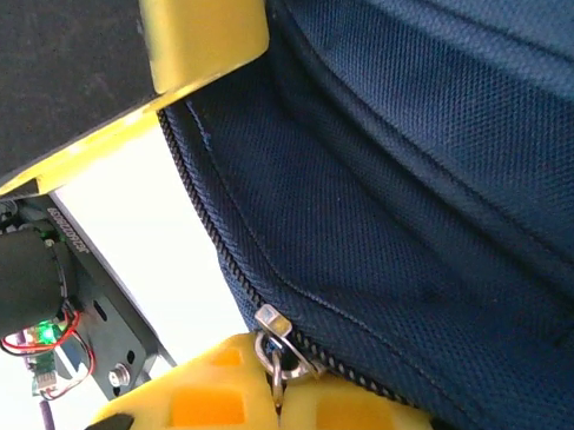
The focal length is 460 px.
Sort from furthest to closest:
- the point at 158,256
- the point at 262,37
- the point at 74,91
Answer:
1. the point at 158,256
2. the point at 262,37
3. the point at 74,91

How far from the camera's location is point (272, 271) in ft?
0.276

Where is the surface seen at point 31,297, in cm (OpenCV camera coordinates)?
(-15.2, 4.9, 27.1)

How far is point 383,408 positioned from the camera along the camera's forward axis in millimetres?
69

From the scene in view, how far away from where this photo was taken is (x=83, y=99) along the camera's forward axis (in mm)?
65

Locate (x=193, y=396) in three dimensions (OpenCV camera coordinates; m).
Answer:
(-0.014, 0.028, 0.071)

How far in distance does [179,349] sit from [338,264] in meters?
0.190

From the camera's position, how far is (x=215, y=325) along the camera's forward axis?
22.8 cm

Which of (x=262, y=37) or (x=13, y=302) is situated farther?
(x=13, y=302)

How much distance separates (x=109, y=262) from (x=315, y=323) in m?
0.232

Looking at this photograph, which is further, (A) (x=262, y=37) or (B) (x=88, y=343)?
(B) (x=88, y=343)

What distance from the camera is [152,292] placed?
0.256 meters

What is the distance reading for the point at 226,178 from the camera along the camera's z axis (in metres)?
0.097

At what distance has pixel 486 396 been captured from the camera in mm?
64

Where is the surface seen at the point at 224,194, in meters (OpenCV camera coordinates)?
(-0.013, -0.004, 0.094)

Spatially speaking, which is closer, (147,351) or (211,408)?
(211,408)

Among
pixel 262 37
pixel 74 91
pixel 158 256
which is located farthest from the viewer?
pixel 158 256

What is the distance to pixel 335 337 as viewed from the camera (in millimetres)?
74

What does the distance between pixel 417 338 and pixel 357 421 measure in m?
0.015

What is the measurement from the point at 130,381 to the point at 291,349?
0.782 feet

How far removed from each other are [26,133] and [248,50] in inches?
1.68

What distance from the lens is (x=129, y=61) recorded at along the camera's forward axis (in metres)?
0.067
